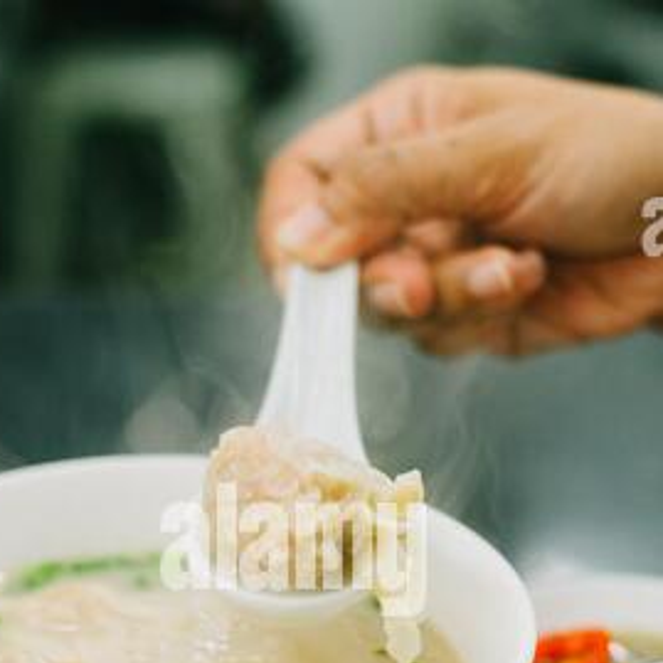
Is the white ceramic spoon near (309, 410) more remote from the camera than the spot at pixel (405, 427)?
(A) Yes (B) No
(B)
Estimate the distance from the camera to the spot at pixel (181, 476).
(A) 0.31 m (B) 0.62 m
(B)
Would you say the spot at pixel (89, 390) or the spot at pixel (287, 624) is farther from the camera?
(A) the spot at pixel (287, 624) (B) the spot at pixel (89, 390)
(B)
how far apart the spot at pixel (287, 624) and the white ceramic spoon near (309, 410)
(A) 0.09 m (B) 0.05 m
(A)
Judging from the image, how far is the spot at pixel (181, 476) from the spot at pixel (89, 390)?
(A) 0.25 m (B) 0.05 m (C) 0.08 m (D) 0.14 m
(A)
